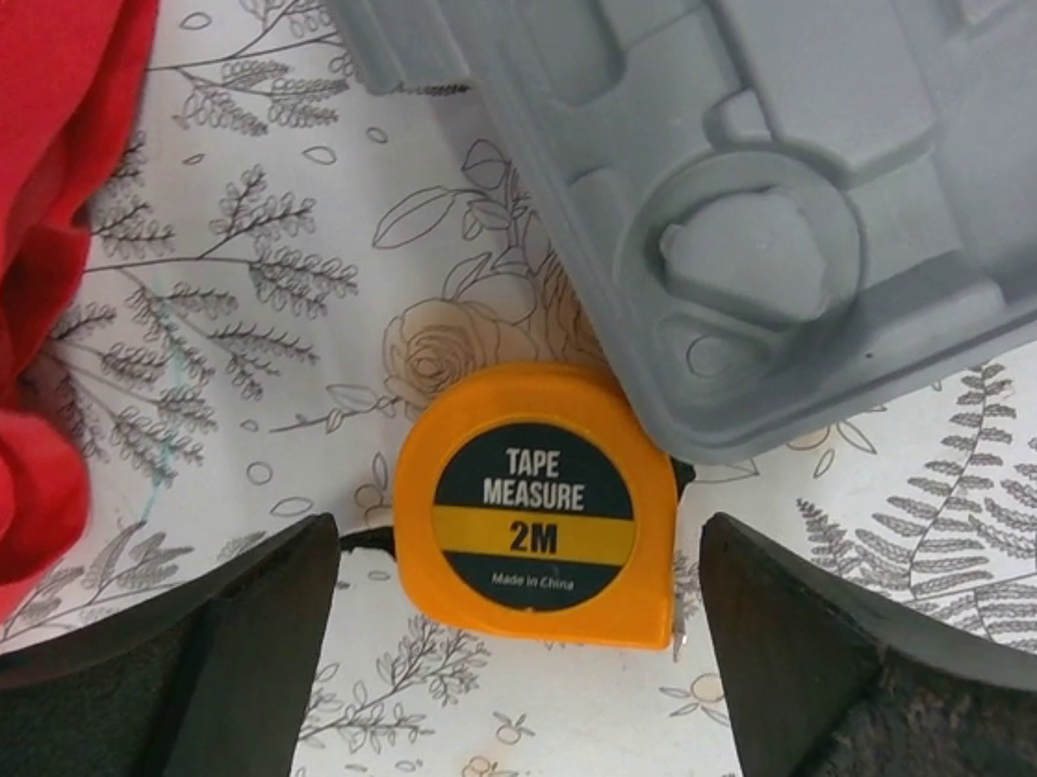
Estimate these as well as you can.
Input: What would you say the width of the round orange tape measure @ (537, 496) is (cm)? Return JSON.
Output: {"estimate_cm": 5.6}
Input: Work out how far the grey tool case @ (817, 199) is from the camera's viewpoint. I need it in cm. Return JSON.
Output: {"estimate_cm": 13.1}
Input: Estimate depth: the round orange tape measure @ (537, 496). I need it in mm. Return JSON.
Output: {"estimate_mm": 144}
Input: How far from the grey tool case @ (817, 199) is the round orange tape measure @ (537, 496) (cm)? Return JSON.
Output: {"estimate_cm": 7.6}
